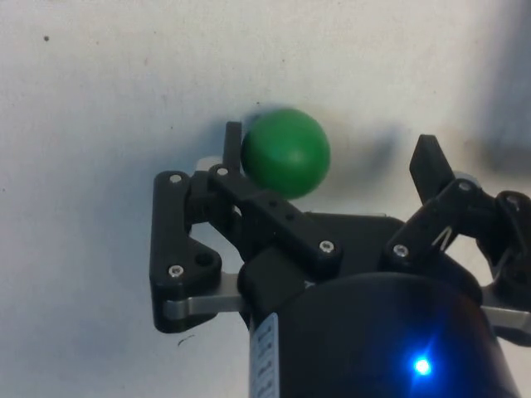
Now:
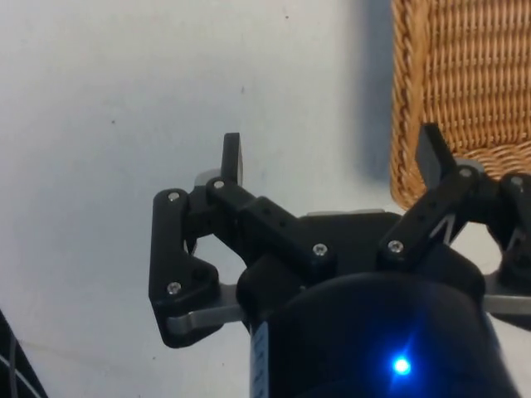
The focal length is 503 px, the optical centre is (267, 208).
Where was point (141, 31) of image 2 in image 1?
out of view
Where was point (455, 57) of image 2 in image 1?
out of view
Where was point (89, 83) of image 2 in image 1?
out of view
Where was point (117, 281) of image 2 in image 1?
[44, 320]
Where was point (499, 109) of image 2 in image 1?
out of view
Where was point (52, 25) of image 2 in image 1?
out of view
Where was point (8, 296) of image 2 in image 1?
out of view
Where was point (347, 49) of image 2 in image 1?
out of view
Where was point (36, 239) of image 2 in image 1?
out of view
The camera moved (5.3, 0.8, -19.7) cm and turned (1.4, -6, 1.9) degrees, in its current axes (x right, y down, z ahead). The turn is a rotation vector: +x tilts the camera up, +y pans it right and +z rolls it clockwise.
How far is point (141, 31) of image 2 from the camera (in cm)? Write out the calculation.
Same point in image 1: out of view, so can't triangulate
Estimated depth ≈ 38.5 cm
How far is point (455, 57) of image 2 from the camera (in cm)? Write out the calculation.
Same point in image 1: out of view, so can't triangulate
Estimated depth ≈ 38.9 cm
